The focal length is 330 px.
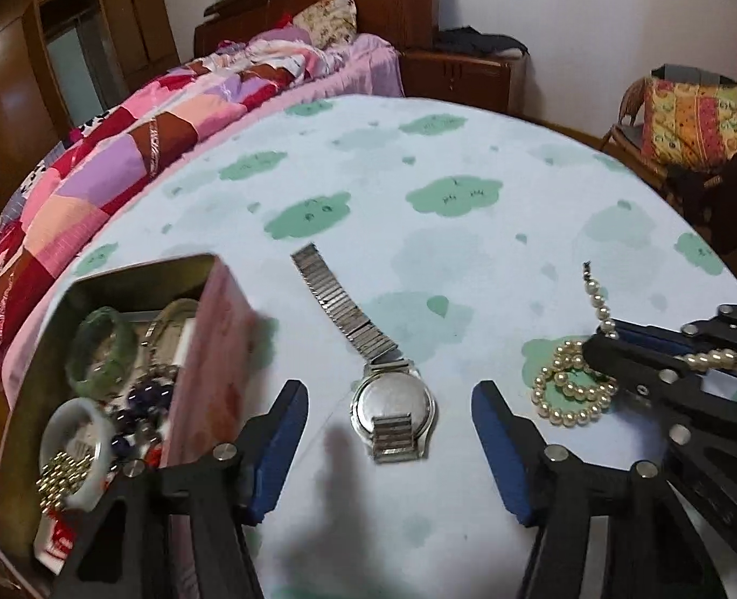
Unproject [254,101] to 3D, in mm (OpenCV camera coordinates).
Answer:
(-385, -648, 902)

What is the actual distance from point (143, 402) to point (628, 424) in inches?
9.33

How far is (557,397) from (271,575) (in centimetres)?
14.7

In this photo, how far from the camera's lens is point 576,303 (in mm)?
154

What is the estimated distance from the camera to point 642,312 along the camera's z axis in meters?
0.140

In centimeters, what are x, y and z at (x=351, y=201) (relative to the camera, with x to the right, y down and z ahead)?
(-1.3, -7.1, 23.5)

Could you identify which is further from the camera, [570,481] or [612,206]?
[612,206]

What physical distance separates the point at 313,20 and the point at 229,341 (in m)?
1.807

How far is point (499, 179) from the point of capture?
22.8 cm

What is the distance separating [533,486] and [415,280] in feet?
0.433

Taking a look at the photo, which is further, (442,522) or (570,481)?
(442,522)

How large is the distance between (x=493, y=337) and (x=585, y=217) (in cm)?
12.4

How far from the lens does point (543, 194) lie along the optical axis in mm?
211

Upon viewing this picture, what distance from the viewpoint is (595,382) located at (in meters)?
0.125

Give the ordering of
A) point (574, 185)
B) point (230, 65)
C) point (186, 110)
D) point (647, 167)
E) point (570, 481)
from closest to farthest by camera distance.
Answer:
point (570, 481), point (574, 185), point (647, 167), point (186, 110), point (230, 65)

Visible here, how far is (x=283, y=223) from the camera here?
232 mm

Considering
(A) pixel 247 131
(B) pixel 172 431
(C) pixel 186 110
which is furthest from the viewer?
(C) pixel 186 110

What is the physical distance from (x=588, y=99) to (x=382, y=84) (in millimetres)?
1059

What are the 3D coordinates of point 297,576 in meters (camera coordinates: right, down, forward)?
(-0.030, 0.110, 0.096)

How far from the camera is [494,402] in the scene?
98 mm

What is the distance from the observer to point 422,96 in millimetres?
1350

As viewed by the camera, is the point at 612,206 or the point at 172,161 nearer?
the point at 612,206

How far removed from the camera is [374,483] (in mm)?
120
